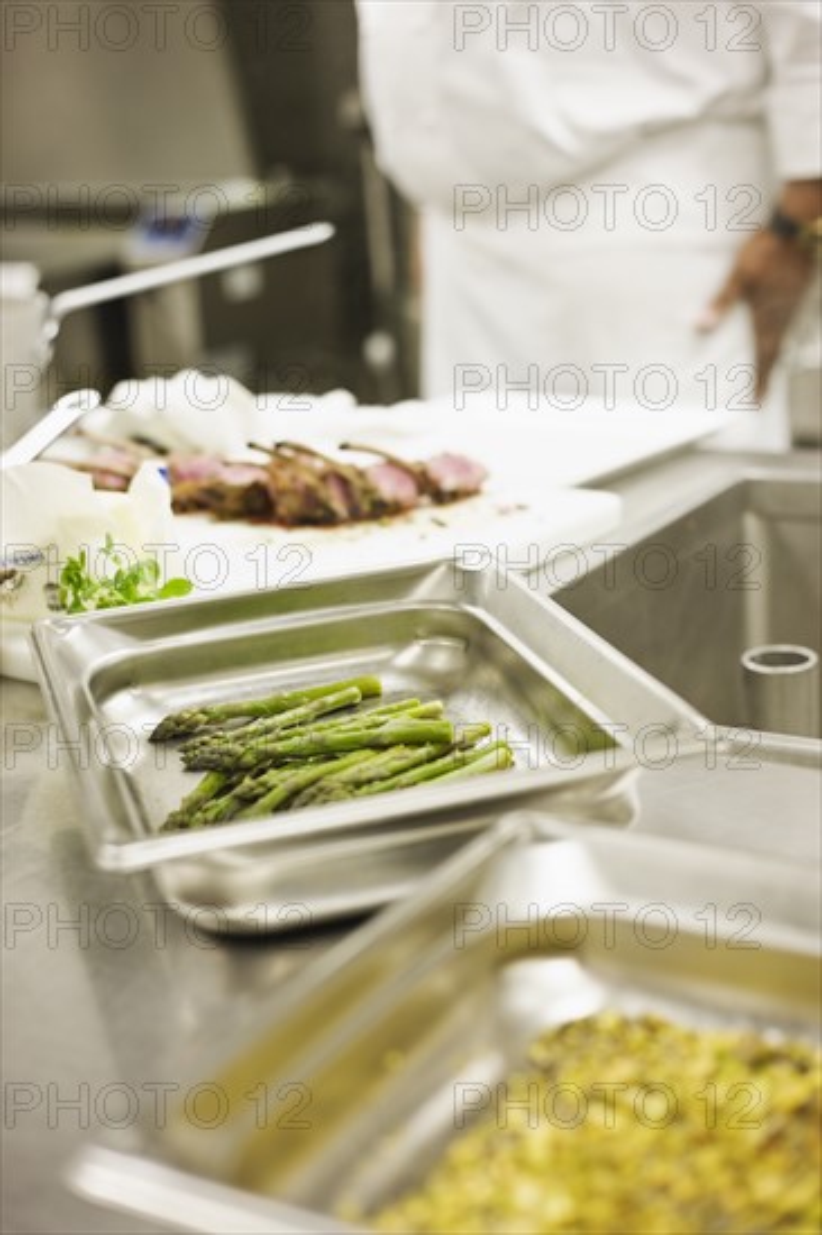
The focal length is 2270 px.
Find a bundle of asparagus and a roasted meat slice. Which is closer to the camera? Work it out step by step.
Bundle of asparagus: at (317, 748), depth ≈ 115.2 cm
Roasted meat slice: at (430, 474), depth ≈ 159.9 cm
Comparison: 115.2 < 159.9
Closer: bundle of asparagus
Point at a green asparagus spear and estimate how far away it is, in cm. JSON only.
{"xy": [326, 744], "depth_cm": 115.3}
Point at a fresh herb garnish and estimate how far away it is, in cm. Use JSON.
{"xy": [115, 582], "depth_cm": 133.1}
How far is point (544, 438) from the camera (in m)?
1.76
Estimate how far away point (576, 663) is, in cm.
116.8
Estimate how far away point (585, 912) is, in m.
1.01
